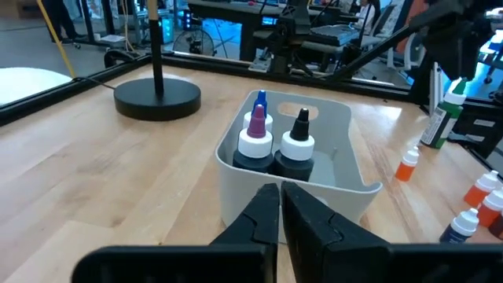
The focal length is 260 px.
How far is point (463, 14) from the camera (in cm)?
35.8
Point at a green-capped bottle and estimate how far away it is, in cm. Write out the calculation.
Location: (442, 120)
Edges: (428, 145), (465, 80)
Size in pixels = √((465 − 428)² + (145 − 80)²) = 75 px
True size ≈ 11.5 cm
Depth = focal length × true size ÷ size in pixels = 260 × 11.5 ÷ 75 = 39.9 cm
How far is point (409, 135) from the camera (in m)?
0.478
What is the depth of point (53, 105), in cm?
43.2
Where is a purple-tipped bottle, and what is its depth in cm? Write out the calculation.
Location: (252, 157)
Edges: (251, 170), (263, 106)
Size in pixels = √((263 − 251)² + (170 − 106)²) = 65 px
True size ≈ 5.4 cm
Depth = focal length × true size ÷ size in pixels = 260 × 5.4 ÷ 65 = 21.6 cm
